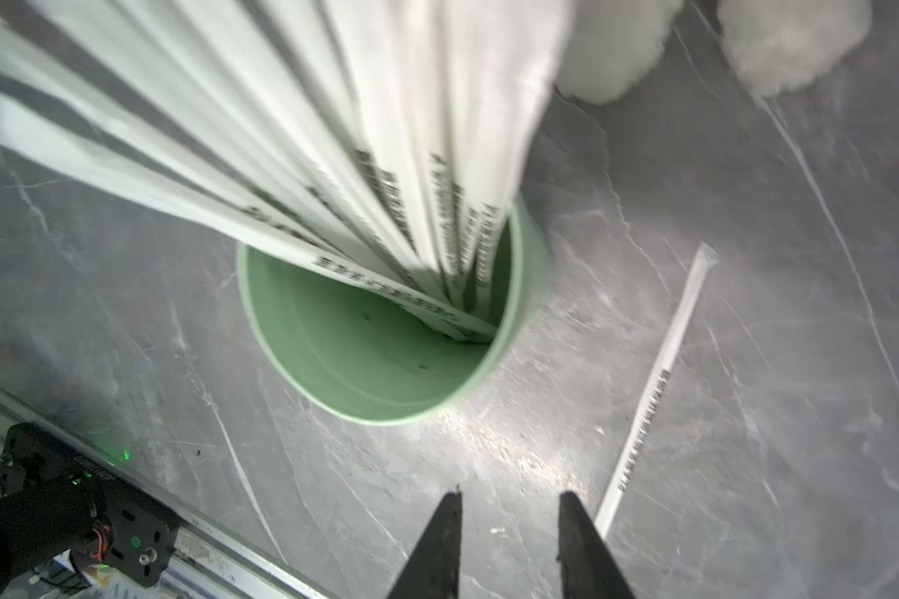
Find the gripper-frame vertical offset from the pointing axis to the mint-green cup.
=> In the gripper's own frame, the mint-green cup's up/down displacement from the approach line is 0.017 m up.
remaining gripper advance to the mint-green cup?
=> The forward offset of the mint-green cup from the gripper's fingertips along the gripper's axis is 0.066 m.
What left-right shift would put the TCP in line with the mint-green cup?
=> The left/right gap between the gripper fingers and the mint-green cup measures 0.082 m to the left.
